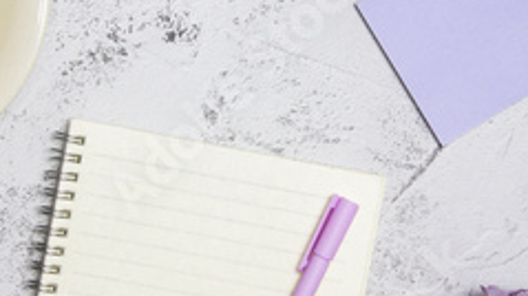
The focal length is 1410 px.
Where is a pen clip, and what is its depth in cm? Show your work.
Location: (325, 230)
Edge pixels: (301, 270), (347, 199)
Size in the image = sqrt((347 - 301)**2 + (270 - 199)**2) = 85 px
Real size ~ 3.7 cm
Distance = focal length * real size / size in the image = 1410 * 3.7 / 85 = 61.4 cm
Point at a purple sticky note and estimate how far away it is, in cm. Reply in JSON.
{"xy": [469, 32], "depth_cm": 63.9}
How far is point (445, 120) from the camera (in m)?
0.640
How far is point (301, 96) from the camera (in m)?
0.644
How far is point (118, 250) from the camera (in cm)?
63.0
